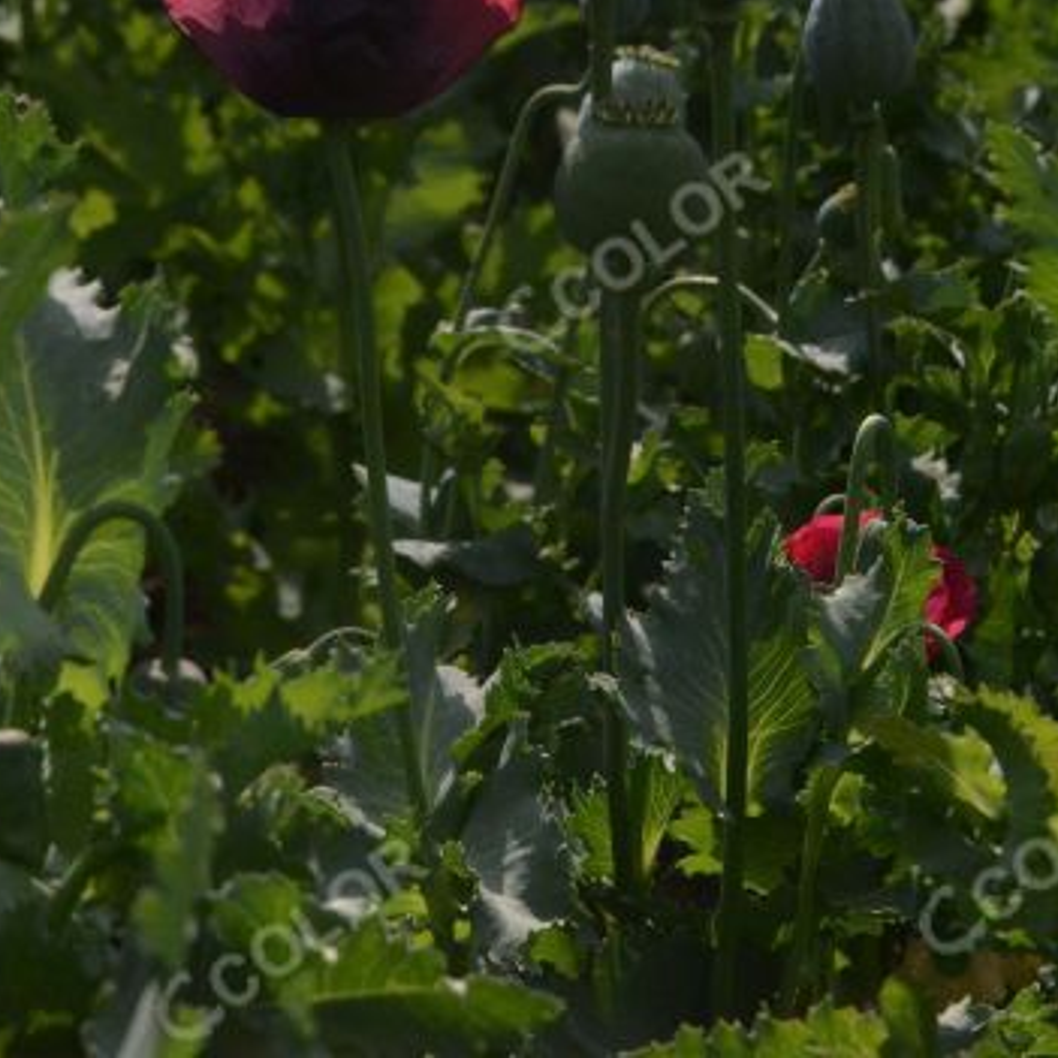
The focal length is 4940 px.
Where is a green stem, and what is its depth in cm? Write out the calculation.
Pixel: (736, 516)
Endpoints: (727, 28), (736, 1005)
Size in the image = √((736 − 727)² + (1005 − 28)²) = 977 px
True size ≈ 24.0 cm
Distance from the camera = focal length × true size ÷ size in the image = 4940 × 24.0 ÷ 977 = 121.4 cm
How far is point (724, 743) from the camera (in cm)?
124.1
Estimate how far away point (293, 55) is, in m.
1.132
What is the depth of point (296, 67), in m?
1.132
